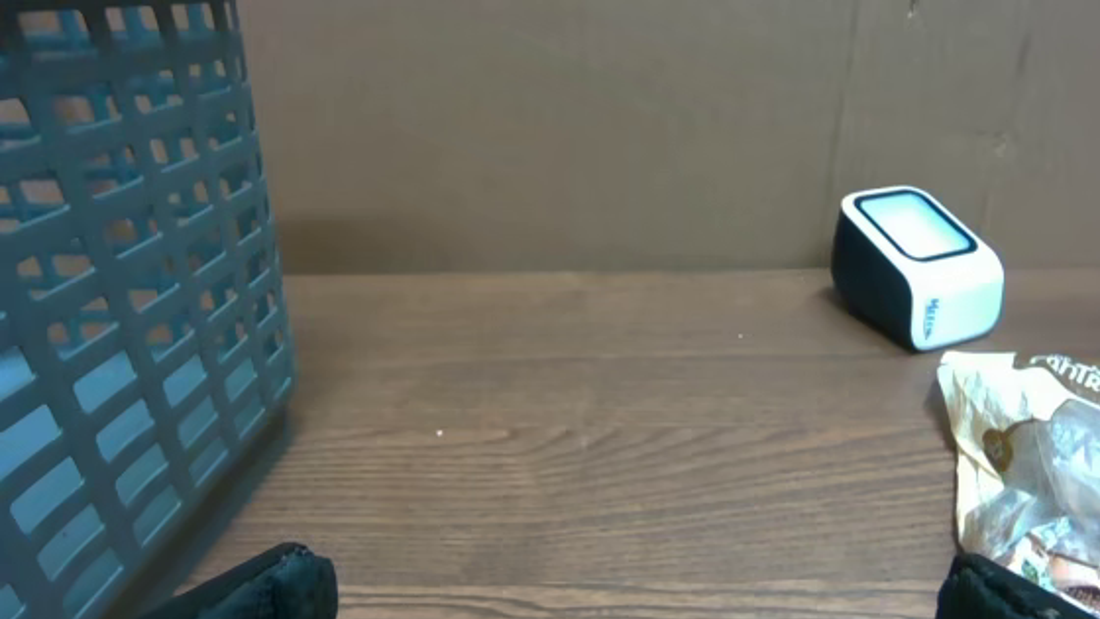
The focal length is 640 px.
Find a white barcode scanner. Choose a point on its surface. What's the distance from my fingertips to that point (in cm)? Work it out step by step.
Where the fingertips would meet: pixel (624, 580), depth ~ 9.5 cm
White barcode scanner: pixel (918, 272), depth ~ 45.6 cm
Forward = object depth - fingertip depth = 45.6 - 9.5 = 36.1 cm
Right of the fingertips ~ 20.7 cm
Down from the fingertips ~ -9.3 cm
Distance = sqrt(forward**2 + right**2 + down**2) = sqrt(36.1**2 + 20.7**2 + (-9.3)**2) = 42.6 cm
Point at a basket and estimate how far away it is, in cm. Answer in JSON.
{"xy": [146, 340], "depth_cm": 25.4}
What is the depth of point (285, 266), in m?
0.66
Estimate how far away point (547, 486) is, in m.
0.36
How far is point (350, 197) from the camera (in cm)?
61.8
